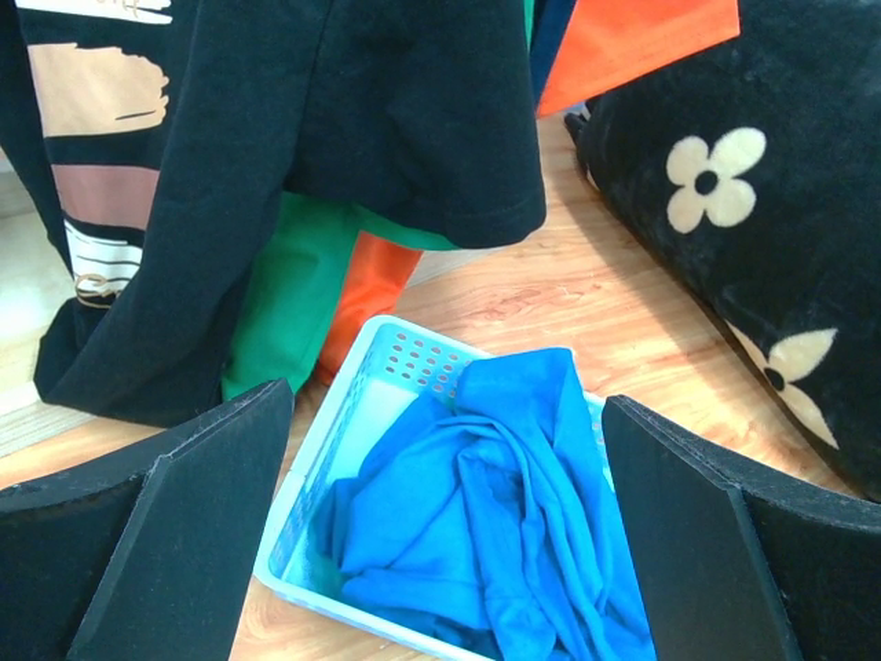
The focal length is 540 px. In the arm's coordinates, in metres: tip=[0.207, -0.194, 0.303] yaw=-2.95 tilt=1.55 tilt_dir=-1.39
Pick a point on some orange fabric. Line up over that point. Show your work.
Orange fabric: pixel (620, 40)
Going straight down, the gripper lands at: (345, 596)
Offset right in the image ≈ 0.087 m
Offset up in the image ≈ 0.235 m
Image right, in the arm's axes = (cos(yaw), sin(yaw)) = (cos(-2.95), sin(-2.95)) = (-0.982, -0.190)
Image up, in the arm's axes = (-sin(yaw), cos(yaw)) = (0.190, -0.982)
Move = offset right * image right + offset up * image up = 0.087 * (-0.982, -0.190) + 0.235 * (0.190, -0.982) = (-0.041, -0.247) m
Target = tip + move = (0.207, -0.194) + (-0.041, -0.247) = (0.166, -0.441) m
Distance to move = sqrt((-0.041)^2 + (-0.247)^2) = 0.250 m
Lined up already (within 0.02 m)? 0.250 >= 0.02, so no
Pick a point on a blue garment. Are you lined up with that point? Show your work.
Blue garment: pixel (475, 530)
Going straight down, the gripper lands at: (345, 596)
Offset right in the image ≈ 0.075 m
Offset up in the image ≈ 0.040 m
Image right, in the arm's axes = (cos(yaw), sin(yaw)) = (cos(-2.95), sin(-2.95)) = (-0.982, -0.190)
Image up, in the arm's axes = (-sin(yaw), cos(yaw)) = (0.190, -0.982)
Move = offset right * image right + offset up * image up = 0.075 * (-0.982, -0.190) + 0.040 * (0.190, -0.982) = (-0.066, -0.054) m
Target = tip + move = (0.207, -0.194) + (-0.066, -0.054) = (0.141, -0.248) m
Distance to move = sqrt((-0.066)^2 + (-0.054)^2) = 0.085 m
Lined up (within 0.02 m)? 0.085 >= 0.02, so no
